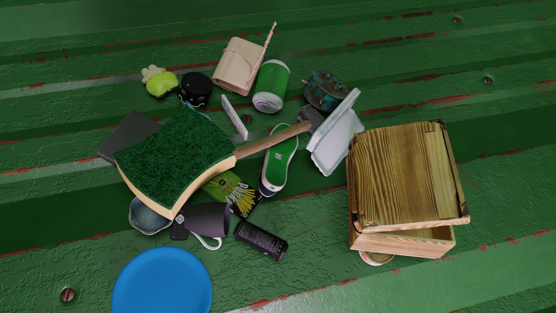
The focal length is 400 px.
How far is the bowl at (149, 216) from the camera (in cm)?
98.1
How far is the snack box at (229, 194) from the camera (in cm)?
104.0
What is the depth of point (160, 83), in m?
1.116
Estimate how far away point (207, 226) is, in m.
0.936
